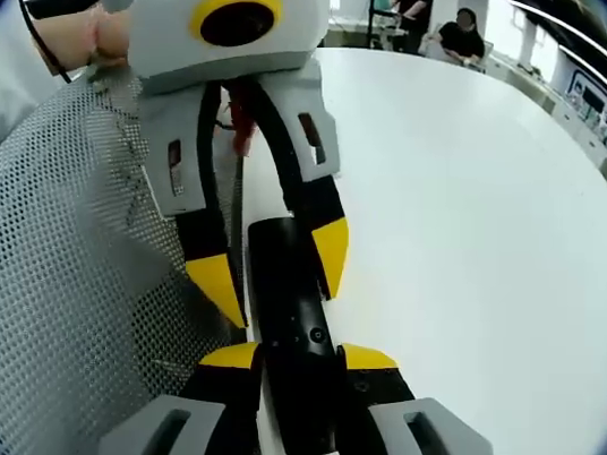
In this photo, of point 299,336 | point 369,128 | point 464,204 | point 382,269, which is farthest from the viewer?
point 369,128

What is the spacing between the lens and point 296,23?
0.061 metres

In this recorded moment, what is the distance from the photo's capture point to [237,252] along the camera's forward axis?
6.68 inches

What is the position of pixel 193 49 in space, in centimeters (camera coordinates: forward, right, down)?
(6.1, -3.9, -6.4)

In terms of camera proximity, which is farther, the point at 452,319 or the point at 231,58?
the point at 452,319

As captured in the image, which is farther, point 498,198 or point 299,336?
point 498,198

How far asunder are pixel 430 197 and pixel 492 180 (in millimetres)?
109

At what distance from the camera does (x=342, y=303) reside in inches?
5.58

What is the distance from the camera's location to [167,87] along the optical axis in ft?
0.259

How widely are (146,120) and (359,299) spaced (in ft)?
0.506

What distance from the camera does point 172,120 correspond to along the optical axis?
8.8 centimetres

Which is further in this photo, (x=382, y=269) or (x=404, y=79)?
(x=404, y=79)

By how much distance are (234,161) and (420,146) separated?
0.679 ft

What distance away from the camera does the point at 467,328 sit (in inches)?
4.86

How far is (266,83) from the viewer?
0.095 meters

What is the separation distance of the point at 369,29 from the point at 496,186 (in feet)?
6.348

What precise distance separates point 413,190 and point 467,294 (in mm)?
103

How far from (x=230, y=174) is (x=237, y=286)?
128 mm

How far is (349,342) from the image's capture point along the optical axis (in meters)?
0.127

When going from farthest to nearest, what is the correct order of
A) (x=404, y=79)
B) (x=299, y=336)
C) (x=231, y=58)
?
(x=404, y=79)
(x=299, y=336)
(x=231, y=58)

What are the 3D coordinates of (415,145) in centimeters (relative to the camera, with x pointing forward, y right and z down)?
(24.2, 12.9, -9.4)

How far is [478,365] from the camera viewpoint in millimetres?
106

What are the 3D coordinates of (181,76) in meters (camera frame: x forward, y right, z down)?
(0.075, -0.050, -0.063)
